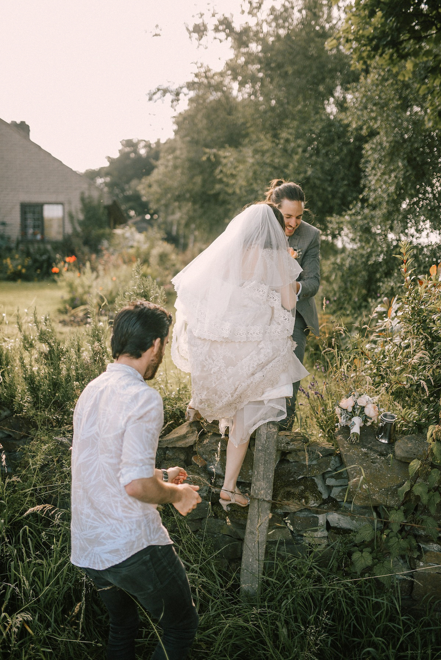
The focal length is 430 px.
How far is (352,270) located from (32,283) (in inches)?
408

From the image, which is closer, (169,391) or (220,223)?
(169,391)

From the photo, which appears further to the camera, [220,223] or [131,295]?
[220,223]

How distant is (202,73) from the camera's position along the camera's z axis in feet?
52.7

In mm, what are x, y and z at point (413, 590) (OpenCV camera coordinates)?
(1219, 1646, 2723)

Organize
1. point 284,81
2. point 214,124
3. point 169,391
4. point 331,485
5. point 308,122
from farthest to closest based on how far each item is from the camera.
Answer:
1. point 214,124
2. point 284,81
3. point 308,122
4. point 169,391
5. point 331,485

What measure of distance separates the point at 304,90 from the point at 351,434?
39.6ft

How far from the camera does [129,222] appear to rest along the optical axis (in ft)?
137

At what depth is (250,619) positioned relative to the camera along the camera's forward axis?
250cm

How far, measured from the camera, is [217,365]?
2.68m

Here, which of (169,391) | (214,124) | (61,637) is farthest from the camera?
(214,124)

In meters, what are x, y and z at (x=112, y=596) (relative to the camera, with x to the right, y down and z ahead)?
(-0.48, 1.19, 1.92)

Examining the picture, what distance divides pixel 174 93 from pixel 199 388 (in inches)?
715

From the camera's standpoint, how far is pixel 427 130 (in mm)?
6797

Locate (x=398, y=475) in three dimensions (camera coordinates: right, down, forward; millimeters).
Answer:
(1129, 924, 2736)

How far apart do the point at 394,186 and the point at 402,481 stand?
231 inches

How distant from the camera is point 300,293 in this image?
3.50 metres

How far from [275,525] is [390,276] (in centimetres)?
582

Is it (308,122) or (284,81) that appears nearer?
(308,122)

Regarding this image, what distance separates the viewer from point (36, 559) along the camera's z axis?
281cm

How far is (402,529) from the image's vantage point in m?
2.76

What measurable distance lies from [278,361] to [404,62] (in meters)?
6.30

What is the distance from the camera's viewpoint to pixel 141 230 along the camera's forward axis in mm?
45750
